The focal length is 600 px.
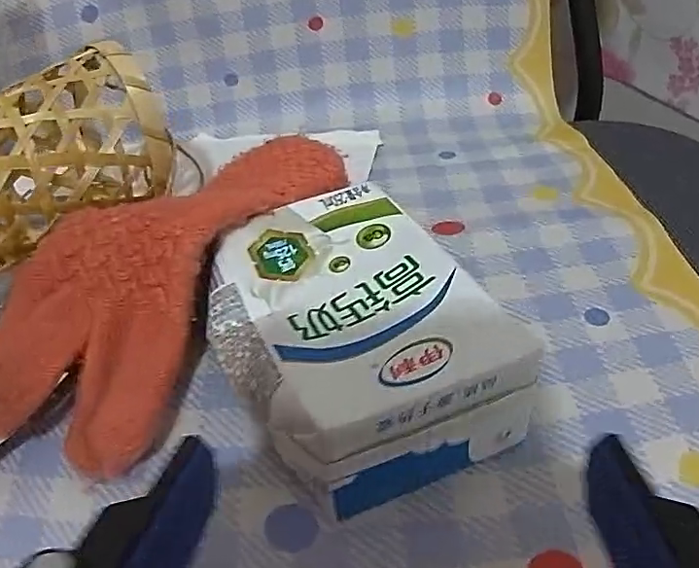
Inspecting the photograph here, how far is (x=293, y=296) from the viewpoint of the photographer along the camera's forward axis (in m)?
0.197

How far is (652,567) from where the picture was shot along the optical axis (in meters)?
0.075

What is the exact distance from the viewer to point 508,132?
0.353m

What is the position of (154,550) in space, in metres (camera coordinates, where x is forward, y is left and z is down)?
(0.082, 0.031, 0.040)

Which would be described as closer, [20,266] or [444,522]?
[444,522]

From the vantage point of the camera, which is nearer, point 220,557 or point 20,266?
point 220,557

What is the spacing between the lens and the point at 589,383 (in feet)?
0.617

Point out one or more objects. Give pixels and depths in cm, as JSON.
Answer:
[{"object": "milk carton", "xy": [380, 328], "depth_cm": 17.1}]

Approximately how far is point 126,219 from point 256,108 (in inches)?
8.00

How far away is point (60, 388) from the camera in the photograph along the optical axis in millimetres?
188

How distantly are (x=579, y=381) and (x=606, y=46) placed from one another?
0.472 meters

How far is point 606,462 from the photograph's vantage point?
3.86 inches

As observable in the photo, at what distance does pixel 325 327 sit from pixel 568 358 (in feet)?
0.284

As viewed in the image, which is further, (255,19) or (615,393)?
(255,19)

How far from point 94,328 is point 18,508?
65mm

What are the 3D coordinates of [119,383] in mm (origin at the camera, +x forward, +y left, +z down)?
(176, 72, 31)

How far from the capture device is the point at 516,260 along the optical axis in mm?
247

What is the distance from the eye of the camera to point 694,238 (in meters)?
0.240
